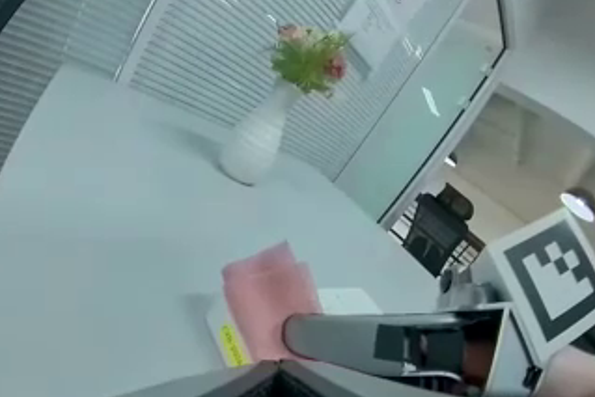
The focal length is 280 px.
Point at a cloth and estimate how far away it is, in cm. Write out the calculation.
Location: (269, 286)
Edges: (235, 320), (315, 287)
Size in the image = sqrt((315 - 235)^2 + (320 - 287)^2) = 87 px
Physical size: about 5.9 cm
Distance = focal length * physical size / size in the image = 280 * 5.9 / 87 = 19.0 cm
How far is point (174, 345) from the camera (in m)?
0.18
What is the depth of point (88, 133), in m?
0.34
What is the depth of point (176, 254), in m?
0.26
